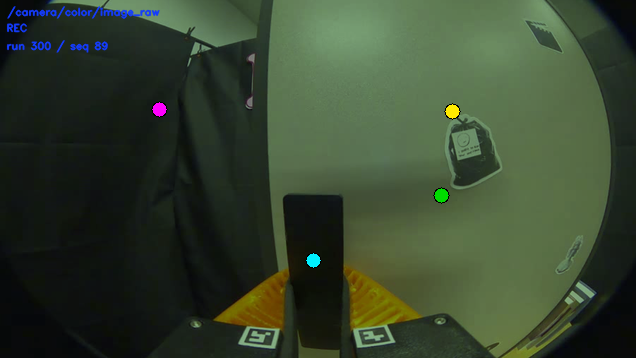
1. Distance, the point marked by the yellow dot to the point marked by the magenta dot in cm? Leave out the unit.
108.8
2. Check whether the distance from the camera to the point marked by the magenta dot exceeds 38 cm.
yep
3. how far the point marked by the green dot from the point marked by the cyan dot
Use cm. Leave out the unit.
8.8
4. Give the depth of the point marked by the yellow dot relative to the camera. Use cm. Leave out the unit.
12.0
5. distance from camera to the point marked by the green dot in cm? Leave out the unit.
12.8
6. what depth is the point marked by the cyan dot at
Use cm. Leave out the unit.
11.6
